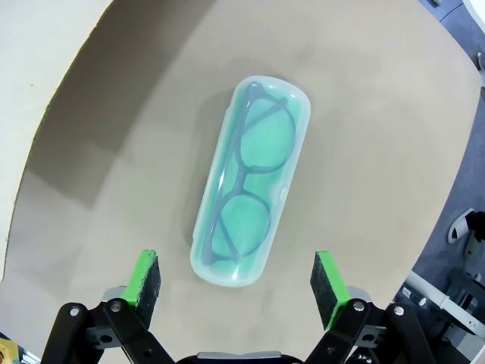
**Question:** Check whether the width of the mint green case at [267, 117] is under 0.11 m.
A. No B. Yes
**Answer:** B

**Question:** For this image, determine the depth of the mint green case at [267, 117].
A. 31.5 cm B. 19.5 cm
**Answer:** B

